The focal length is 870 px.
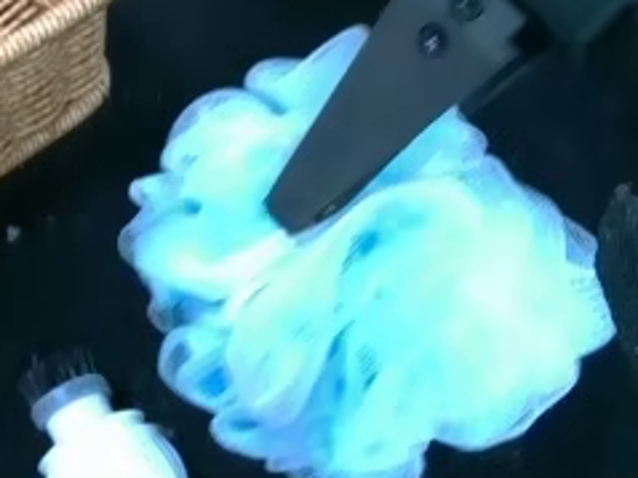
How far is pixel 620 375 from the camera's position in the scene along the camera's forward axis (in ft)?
1.136

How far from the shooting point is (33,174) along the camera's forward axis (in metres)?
0.327

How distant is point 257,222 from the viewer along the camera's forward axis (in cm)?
21.8

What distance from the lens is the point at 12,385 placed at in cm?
28.6

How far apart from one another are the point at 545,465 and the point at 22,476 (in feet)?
0.605

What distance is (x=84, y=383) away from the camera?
0.874 feet

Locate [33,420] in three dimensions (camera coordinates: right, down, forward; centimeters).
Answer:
(-9.7, 6.2, 28.2)

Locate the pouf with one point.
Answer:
(375, 332)

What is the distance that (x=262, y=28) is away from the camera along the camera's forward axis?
391 mm

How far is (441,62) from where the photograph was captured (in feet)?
0.651

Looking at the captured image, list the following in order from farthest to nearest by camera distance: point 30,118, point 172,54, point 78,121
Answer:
point 172,54 > point 78,121 > point 30,118

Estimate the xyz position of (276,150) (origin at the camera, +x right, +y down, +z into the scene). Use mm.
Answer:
(-12, -23, 223)

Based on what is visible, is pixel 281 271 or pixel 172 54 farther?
pixel 172 54

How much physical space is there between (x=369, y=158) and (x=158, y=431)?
4.68 inches

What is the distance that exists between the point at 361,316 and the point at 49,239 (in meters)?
0.155

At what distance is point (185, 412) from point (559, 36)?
0.578ft

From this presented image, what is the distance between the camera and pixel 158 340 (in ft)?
1.007
